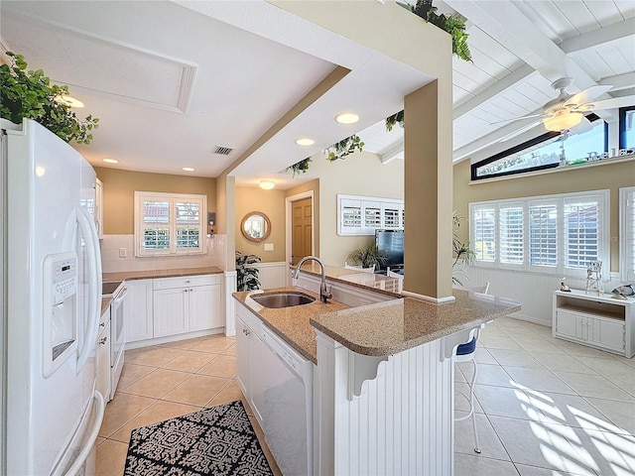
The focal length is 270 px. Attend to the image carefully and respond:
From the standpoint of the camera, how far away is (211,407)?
89.7 inches

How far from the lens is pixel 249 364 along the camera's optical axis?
81.4 inches

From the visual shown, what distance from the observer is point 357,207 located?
481 centimetres

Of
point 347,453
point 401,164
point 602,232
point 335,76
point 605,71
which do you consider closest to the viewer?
point 347,453

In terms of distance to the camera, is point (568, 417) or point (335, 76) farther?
point (568, 417)

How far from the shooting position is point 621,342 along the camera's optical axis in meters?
3.22

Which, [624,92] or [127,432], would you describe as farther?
[624,92]

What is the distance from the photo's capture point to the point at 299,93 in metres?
1.78

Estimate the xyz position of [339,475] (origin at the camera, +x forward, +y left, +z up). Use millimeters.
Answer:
(1065, -87, -927)

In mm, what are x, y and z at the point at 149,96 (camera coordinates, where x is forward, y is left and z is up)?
(1846, 1136, 955)

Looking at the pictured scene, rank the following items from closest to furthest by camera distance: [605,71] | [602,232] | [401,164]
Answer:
1. [605,71]
2. [602,232]
3. [401,164]

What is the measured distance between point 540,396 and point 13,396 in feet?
11.2

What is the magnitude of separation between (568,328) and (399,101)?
407cm

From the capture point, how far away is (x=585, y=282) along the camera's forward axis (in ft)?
12.9

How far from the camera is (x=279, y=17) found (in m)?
1.01

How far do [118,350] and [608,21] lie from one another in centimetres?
527

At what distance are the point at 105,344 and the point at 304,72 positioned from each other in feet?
8.17

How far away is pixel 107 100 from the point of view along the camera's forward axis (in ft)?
6.08

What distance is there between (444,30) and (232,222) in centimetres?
312

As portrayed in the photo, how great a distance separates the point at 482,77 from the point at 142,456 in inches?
182

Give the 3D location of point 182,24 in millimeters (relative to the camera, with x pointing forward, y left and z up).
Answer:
(1222, 606, 956)

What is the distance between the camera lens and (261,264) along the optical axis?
4.89 m

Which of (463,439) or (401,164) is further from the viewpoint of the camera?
(401,164)
